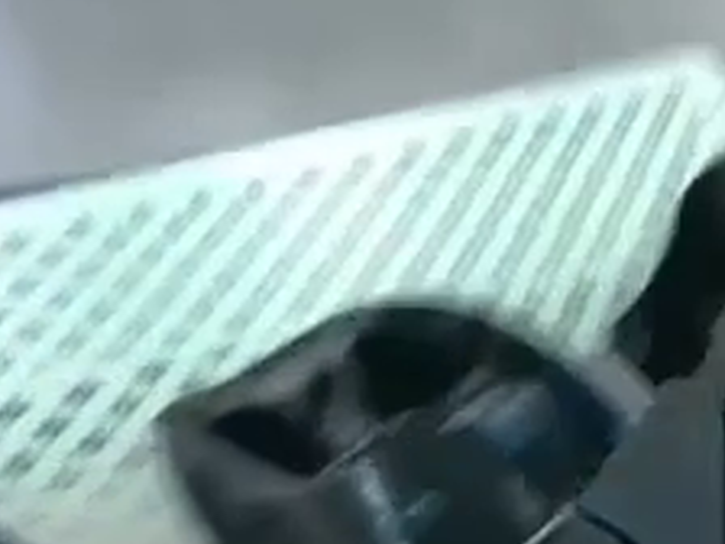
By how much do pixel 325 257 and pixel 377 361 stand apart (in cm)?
6.5

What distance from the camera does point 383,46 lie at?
7.087 feet

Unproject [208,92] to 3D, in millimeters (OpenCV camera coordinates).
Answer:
(-268, -333, 2061)

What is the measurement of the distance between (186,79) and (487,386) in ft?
6.295

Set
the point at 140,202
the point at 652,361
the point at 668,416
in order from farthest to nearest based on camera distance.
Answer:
the point at 140,202 → the point at 652,361 → the point at 668,416

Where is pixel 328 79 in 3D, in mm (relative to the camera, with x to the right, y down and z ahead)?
(-55, -371, 2091)

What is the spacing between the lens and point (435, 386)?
247 millimetres

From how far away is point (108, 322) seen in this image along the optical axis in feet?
0.976

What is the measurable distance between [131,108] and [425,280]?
180.5 centimetres

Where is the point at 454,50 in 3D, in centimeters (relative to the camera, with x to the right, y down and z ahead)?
(19.0, -45.1, 215.0)

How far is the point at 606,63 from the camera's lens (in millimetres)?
2117

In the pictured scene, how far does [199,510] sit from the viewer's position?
0.775 ft

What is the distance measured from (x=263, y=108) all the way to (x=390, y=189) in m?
1.734

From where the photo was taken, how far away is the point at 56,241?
12.48 inches

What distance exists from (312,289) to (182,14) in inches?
80.14

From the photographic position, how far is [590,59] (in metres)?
2.128

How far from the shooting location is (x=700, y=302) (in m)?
0.258

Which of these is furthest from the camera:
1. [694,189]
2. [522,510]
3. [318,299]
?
[318,299]

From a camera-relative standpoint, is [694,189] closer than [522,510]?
No

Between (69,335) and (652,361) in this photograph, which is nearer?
(652,361)

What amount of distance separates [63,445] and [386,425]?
81 mm

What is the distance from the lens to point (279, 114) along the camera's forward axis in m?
2.012

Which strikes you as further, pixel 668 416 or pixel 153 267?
pixel 153 267
